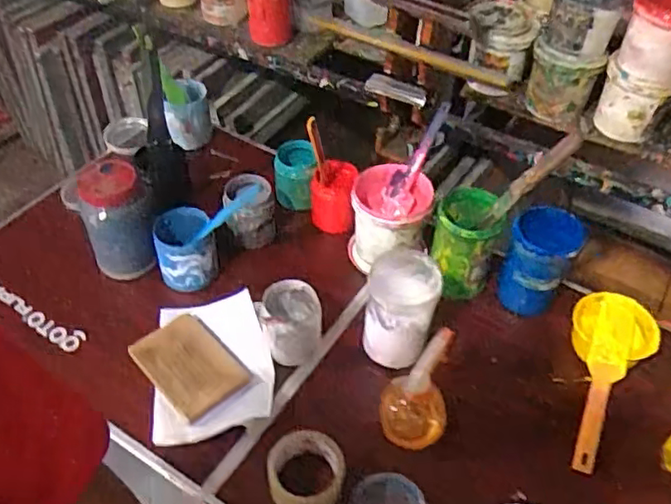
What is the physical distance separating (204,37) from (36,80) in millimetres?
574

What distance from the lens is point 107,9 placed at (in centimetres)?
149.3

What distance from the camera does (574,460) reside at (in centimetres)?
82.3

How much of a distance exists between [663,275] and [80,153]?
1.60m

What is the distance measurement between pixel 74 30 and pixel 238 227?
3.393ft

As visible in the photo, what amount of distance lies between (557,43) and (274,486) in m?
0.85

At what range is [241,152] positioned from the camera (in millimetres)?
1168

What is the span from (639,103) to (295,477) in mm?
845

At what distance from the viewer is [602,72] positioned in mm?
1089

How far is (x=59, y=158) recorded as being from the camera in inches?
70.29

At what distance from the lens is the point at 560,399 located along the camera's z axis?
89.3 cm

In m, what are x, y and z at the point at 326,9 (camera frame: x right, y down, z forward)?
(-0.018, -0.504, 1.310)

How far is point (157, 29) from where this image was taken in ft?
4.83

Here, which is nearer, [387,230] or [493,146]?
[387,230]

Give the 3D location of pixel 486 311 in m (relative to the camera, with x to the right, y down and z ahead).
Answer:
(0.236, 0.092, 0.981)

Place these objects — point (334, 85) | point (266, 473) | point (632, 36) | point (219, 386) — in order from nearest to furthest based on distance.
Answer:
point (266, 473)
point (219, 386)
point (632, 36)
point (334, 85)

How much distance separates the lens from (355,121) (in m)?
1.41

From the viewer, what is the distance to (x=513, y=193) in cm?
89.2

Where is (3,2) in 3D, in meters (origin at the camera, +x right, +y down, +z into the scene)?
(-0.866, -0.652, 1.643)

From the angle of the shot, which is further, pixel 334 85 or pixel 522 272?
pixel 334 85

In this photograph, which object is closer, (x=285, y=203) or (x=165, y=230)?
(x=165, y=230)

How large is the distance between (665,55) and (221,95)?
91.3 cm

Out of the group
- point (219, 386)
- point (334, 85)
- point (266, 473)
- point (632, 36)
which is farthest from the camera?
point (334, 85)
